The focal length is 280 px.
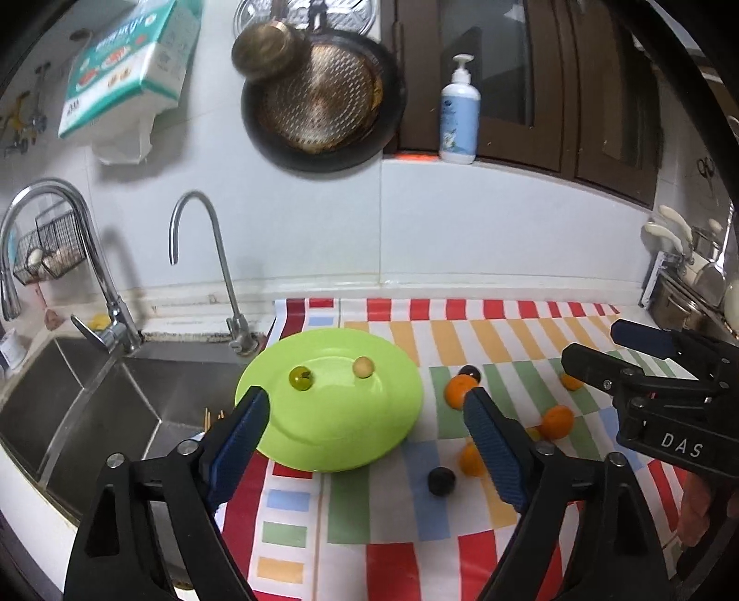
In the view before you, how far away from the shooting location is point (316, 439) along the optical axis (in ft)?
0.91

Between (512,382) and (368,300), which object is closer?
(512,382)

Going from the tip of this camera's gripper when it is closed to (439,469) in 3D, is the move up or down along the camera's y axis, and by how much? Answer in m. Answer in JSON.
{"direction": "down", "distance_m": 0.108}

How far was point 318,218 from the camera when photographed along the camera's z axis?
0.42 meters

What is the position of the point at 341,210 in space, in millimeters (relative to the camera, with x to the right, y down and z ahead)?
(-38, -158, 411)

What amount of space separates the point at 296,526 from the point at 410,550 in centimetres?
10.3

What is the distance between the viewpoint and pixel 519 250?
17.79 inches

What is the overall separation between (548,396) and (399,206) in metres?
0.35

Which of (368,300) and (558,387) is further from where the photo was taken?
(368,300)

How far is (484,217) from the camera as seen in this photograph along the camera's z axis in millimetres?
418

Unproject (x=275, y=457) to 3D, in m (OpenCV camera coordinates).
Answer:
(-0.088, 0.139, 0.240)

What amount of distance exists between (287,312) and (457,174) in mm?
358

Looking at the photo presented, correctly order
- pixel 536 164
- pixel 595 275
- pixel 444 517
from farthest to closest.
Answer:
pixel 595 275, pixel 536 164, pixel 444 517

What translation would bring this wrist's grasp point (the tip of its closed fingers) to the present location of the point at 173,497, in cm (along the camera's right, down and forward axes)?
(-4.8, 1.1, -8.3)

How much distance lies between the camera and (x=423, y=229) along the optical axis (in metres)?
0.43

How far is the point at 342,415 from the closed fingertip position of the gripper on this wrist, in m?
0.19

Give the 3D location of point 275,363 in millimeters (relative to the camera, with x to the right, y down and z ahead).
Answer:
(-120, 65, 361)

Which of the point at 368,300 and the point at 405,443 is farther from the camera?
the point at 368,300

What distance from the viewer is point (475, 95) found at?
311 millimetres

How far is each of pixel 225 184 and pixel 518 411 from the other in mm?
526

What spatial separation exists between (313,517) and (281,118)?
1.475ft

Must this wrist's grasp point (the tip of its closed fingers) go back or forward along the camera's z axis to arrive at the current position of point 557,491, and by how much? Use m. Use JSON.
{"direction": "back", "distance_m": 0.080}

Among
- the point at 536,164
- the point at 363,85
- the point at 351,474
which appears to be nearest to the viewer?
the point at 351,474

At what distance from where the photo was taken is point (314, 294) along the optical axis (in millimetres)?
471

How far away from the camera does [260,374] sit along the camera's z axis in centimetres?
33.9

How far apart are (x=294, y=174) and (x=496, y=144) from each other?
0.36 m

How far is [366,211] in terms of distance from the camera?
1.357 ft
